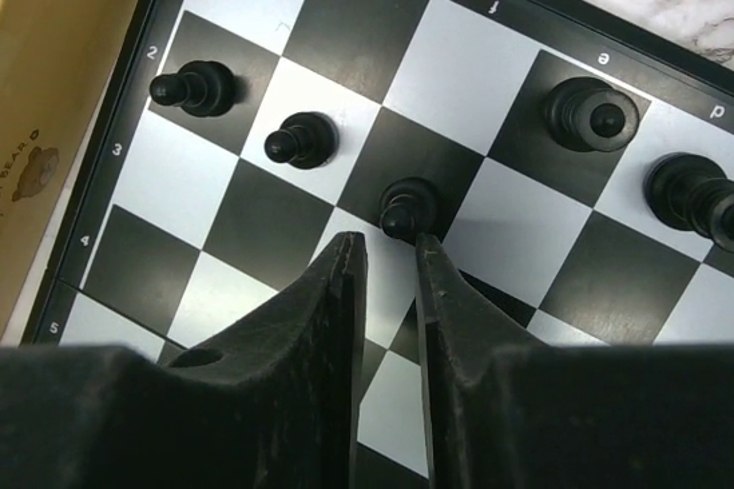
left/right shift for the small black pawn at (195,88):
5 cm to the left
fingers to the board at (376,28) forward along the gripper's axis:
5 cm
